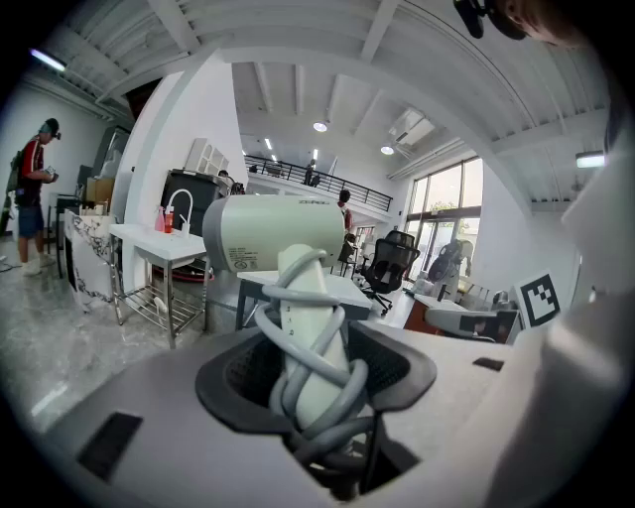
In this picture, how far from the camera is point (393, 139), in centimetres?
494 centimetres, roughly.
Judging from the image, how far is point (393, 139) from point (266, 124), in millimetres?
Approximately 5346 millimetres.
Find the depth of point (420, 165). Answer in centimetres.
Approximately 476 centimetres.
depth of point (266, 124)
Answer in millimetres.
Depth: 5012 millimetres.
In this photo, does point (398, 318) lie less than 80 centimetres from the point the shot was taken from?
no
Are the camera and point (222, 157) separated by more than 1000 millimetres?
yes
